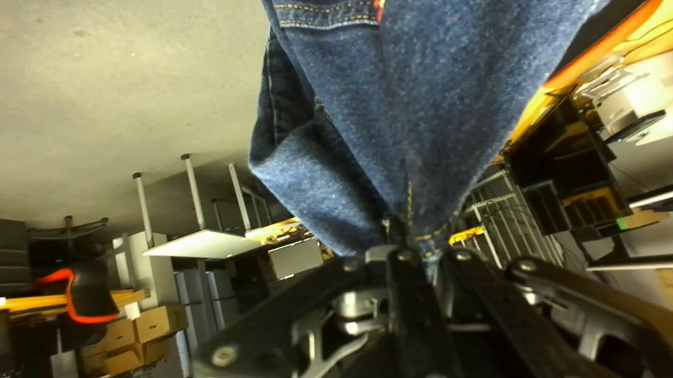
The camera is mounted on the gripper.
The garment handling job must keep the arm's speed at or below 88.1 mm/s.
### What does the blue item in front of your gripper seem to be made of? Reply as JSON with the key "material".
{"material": "denim"}

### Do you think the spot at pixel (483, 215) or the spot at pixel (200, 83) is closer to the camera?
the spot at pixel (200, 83)

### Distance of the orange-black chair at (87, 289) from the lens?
roughly 4.08m

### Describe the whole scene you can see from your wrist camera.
A blue garment with visible stitching hangs at the black and metal gripper. Behind it is a cluttered indoor workspace with a pale floor, a white-topped table, brown boxes and metal racks. The view looks upside down, with the floor towards the top of the picture.

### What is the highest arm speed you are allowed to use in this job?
The highest allowed arm speed is 88.1 mm/s.

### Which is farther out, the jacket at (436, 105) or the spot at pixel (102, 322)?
the spot at pixel (102, 322)

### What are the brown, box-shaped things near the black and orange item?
They look like cardboard boxes.

